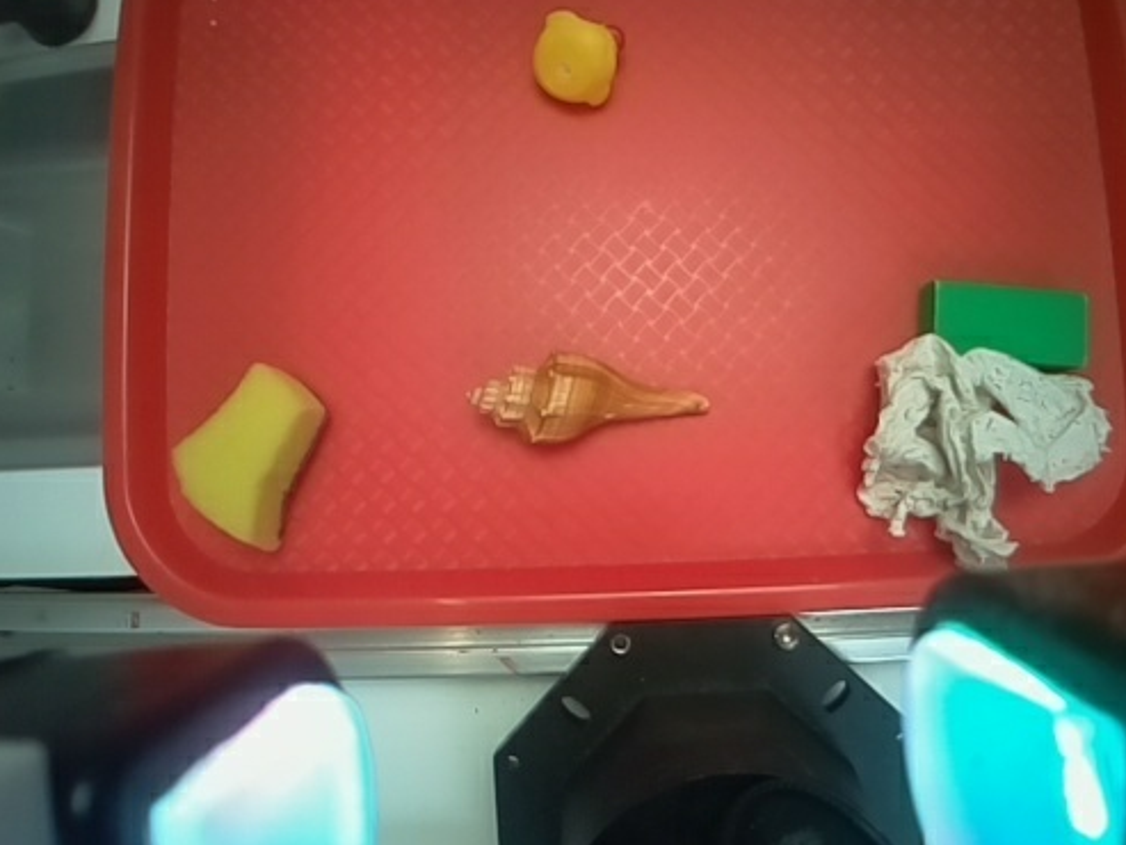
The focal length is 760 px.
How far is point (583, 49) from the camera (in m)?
0.282
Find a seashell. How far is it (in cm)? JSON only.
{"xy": [572, 403], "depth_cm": 27.0}
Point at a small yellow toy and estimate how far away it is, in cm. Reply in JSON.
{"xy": [578, 60], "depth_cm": 28.4}
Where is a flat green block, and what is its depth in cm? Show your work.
Pixel: (1001, 325)
Opposite edges: (1004, 353), (1010, 285)
Apparent size = √((1010 − 1004)² + (353 − 285)²) = 68 px
Actual size ≈ 2.7 cm
Distance = focal length × actual size / apparent size = 760 × 2.7 / 68 = 30.2 cm
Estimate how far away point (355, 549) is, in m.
0.287
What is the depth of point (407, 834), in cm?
28.5
